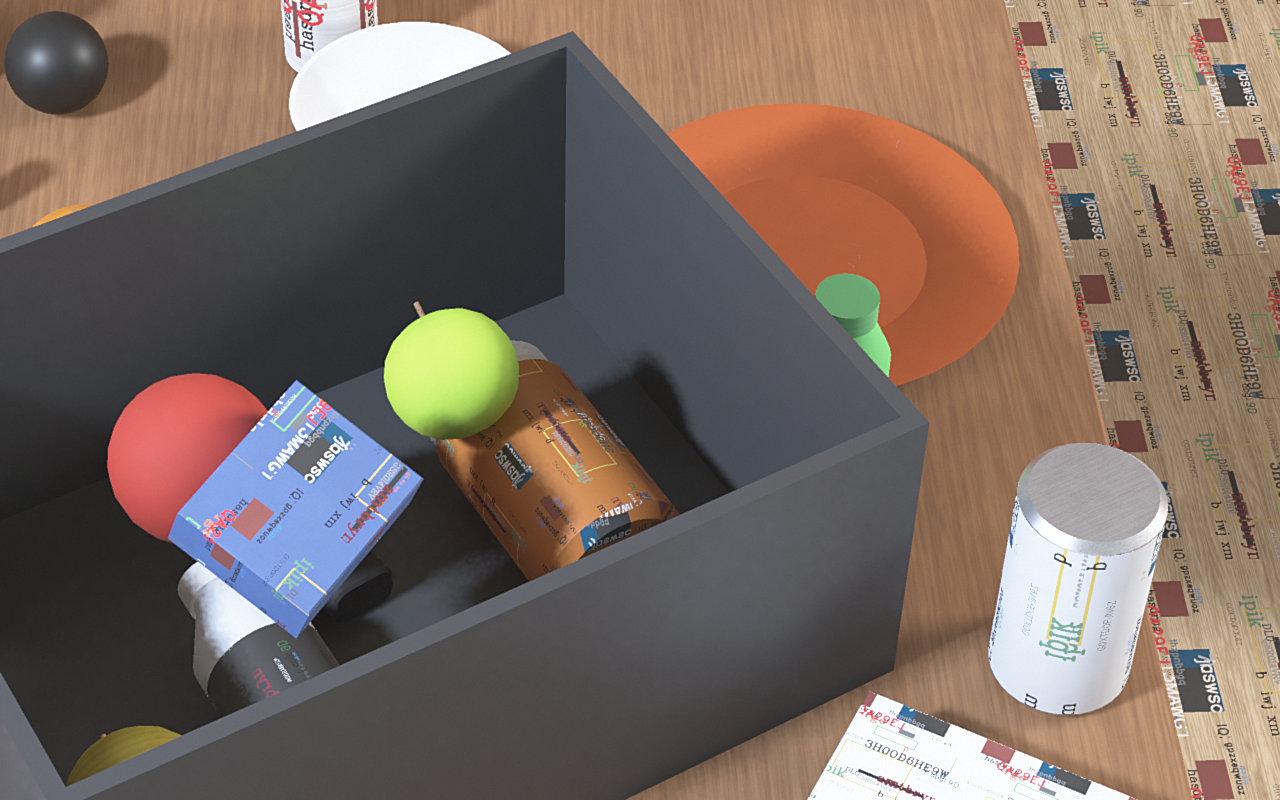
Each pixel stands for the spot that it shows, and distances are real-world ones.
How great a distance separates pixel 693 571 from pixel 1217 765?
129.7cm

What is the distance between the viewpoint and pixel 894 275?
1.521 metres

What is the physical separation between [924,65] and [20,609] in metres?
0.616

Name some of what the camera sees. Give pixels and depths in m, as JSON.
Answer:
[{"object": "ball", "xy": [56, 62], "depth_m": 1.558}, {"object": "can", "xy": [1076, 577], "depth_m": 1.253}]

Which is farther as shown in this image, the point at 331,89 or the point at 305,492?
the point at 331,89

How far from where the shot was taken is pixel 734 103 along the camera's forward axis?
1620 mm

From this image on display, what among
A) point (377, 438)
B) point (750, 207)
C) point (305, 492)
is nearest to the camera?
point (305, 492)

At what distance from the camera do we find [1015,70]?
164.6cm

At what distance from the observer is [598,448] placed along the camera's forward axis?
133.4cm

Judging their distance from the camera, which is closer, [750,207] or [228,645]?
[228,645]

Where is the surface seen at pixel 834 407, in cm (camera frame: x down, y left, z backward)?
(0.3, -8.6, -127.5)

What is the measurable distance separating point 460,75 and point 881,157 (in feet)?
0.988

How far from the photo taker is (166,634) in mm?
1343

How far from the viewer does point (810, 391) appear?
1291 millimetres

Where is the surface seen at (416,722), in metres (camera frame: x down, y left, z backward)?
(0.130, 0.090, -1.160)

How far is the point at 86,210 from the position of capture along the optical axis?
51.09 inches

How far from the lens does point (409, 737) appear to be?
1.165 m

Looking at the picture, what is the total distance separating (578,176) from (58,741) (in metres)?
0.378
